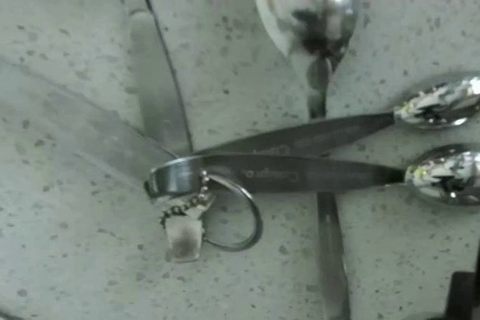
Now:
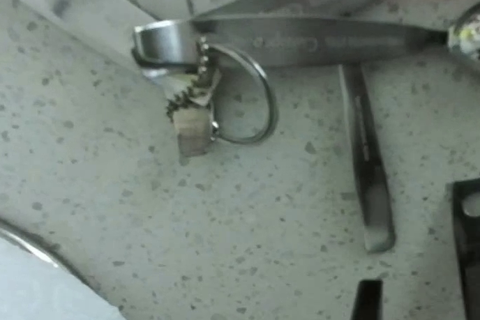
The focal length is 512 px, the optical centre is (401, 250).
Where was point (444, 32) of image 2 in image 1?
[402, 170]
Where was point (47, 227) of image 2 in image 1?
[30, 311]
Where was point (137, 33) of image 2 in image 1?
[152, 171]
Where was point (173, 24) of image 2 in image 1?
[184, 160]
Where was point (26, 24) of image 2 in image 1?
[34, 141]
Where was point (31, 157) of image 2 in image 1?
[23, 251]
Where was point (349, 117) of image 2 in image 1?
[320, 229]
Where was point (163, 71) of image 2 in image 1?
[169, 196]
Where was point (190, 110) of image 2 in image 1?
[180, 218]
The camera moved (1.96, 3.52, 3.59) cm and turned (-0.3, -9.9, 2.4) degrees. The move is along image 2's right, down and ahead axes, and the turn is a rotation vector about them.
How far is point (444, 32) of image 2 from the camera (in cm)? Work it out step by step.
Same point in image 1: (402, 170)
Lens distortion: small
With the camera's turn undone = (402, 170) rotated by (0.3, 9.9, -2.4) degrees = (488, 164)
Shift in y = 164 − 32 = 132 px
Pixels from centre = 164 − 250 = -86 px
Depth = (focal length × move down − pixels from centre × move ahead) / shift = (512 × 3.52 − (-86) × 3.59) / 132 = (1802.24 − (-308.74)) / 132 = 2110.98 / 132 = 16.0 cm
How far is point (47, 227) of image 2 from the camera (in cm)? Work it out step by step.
Same point in image 1: (30, 311)
Lens distortion: small
With the camera's turn undone = (30, 311) rotated by (0.3, 9.9, -2.4) degrees = (154, 315)
Shift in x = 154 − 47 = 107 px
Pixels from centre = 154 − 401 = -247 px
Depth = (focal length × move right − pixels from centre × move ahead) / shift = (512 × 1.96 − (-247) × 3.59) / 107 = (1003.52 − (-886.73)) / 107 = 1890.25 / 107 = 17.7 cm
